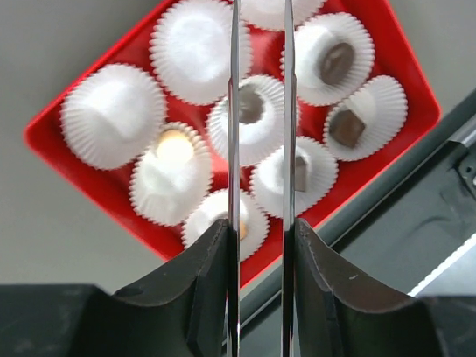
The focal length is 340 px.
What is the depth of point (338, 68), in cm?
28.9
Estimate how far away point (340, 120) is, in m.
0.305
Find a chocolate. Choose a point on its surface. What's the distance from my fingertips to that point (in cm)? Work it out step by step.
Where the fingertips would meet: at (260, 227), depth ≈ 14.9 cm
Chocolate: at (346, 125), depth ≈ 30.8 cm
Ahead = object depth − fingertip depth = 30.8 − 14.9 = 15.9 cm
Right of the fingertips ≈ 7.8 cm
Down from the fingertips ≈ -7.1 cm
Straight-line distance = √(ahead² + right² + down²) = √(15.9² + 7.8² + (-7.1)²) = 19.1 cm
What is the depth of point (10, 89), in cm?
25.2
